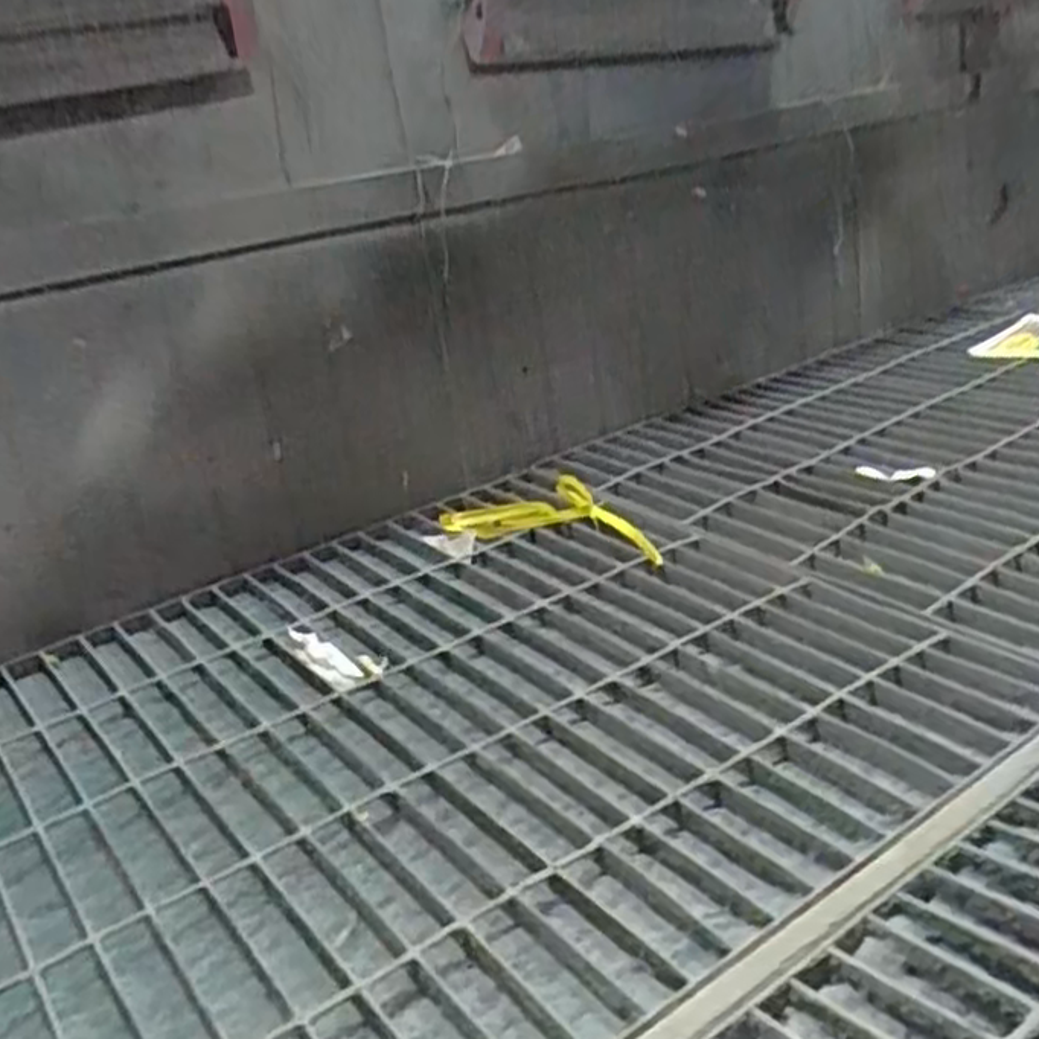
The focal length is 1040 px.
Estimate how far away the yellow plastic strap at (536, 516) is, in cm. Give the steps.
Edge pixels: (437, 520), (659, 550)
Actual size ≈ 30.5 cm
Apparent size = √((659 - 437)² + (550 - 520)²) = 224 px
Depth = focal length × actual size / apparent size = 1040 × 30.5 / 224 = 141.6 cm
